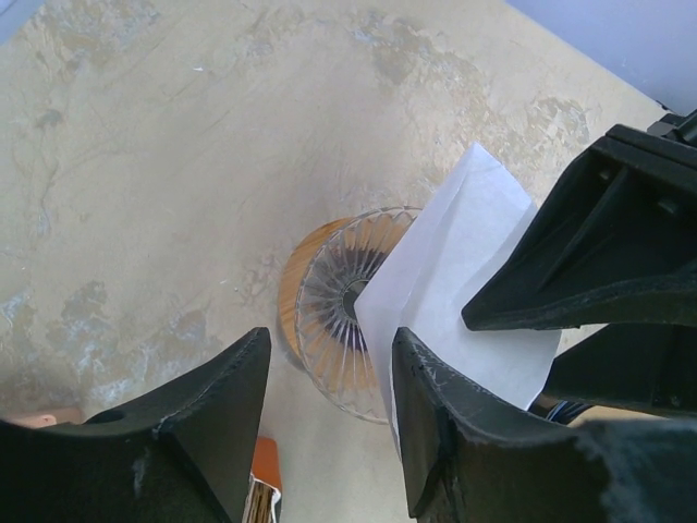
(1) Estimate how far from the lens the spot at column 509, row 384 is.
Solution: In this image, the depth of the spot at column 509, row 384 is roughly 16.8 cm.
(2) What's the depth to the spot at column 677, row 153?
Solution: From the viewpoint of this photo, the spot at column 677, row 153 is 11.1 cm away.
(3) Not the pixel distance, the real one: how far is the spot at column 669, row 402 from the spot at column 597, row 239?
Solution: The distance from the spot at column 669, row 402 to the spot at column 597, row 239 is 6.7 cm.
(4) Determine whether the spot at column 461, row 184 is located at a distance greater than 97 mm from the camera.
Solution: yes
